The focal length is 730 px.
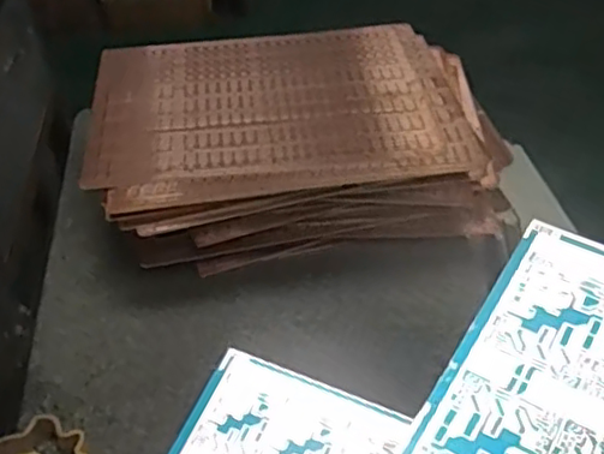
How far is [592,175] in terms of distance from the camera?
182.9cm

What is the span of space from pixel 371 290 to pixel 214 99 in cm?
24.3

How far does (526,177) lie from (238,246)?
2.145 feet

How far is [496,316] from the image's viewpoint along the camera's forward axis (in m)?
0.387

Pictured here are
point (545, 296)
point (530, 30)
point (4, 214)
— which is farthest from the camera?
point (530, 30)

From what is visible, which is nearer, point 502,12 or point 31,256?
point 31,256

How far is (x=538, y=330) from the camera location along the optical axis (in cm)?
37.9

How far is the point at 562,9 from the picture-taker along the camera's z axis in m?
1.888

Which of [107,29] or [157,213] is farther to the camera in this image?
[107,29]

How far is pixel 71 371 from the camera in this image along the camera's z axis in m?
0.621

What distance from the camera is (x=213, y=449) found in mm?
552

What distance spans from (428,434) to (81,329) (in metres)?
0.401

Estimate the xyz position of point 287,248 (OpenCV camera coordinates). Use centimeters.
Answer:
(-1.4, 2.0, 70.9)

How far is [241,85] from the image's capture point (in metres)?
0.735

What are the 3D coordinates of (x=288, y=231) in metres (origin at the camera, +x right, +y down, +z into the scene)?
(-0.012, 0.004, 0.688)

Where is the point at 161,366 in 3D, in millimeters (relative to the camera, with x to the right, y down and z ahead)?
(-120, 119, 621)

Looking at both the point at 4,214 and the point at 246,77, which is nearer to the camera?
the point at 4,214

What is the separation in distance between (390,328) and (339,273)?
0.082 metres

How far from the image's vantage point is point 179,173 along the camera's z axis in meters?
0.642

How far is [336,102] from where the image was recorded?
2.356 feet

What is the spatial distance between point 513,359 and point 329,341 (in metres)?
0.282

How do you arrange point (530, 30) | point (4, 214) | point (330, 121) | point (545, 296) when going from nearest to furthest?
point (545, 296), point (4, 214), point (330, 121), point (530, 30)

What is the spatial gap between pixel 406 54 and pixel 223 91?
7.90 inches
